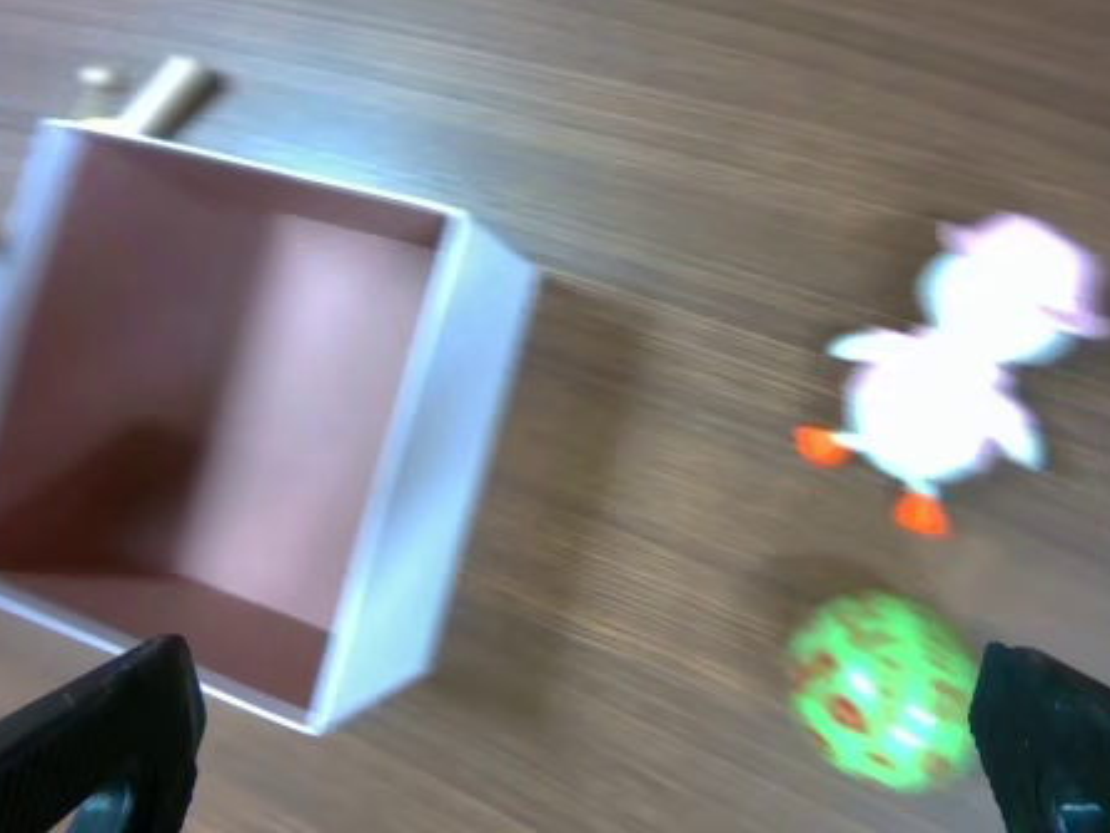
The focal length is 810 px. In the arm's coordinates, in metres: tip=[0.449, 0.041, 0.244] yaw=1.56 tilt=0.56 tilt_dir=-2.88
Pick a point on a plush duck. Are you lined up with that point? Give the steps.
Plush duck: at (934, 412)
Spot straight below the gripper: (713, 530)
Offset right in the image ≈ 0.082 m
Offset up in the image ≈ 0.046 m
Image right, in the arm's axes = (cos(yaw), sin(yaw)) = (cos(1.56), sin(1.56)) = (0.011, 1.000)
Image up, in the arm's axes = (-sin(yaw), cos(yaw)) = (-1.000, 0.011)
Move = offset right × image right + offset up × image up = 0.082 × (0.011, 1.000) + 0.046 × (-1.000, 0.011) = (-0.045, 0.083) m
Goal = tip + move = (0.449, 0.041) + (-0.045, 0.083) = (0.404, 0.124) m
Distance to move = √((-0.045)² + 0.083²) = 0.094 m
Lined up (within 0.02 m)? 0.094 ≥ 0.02, so no
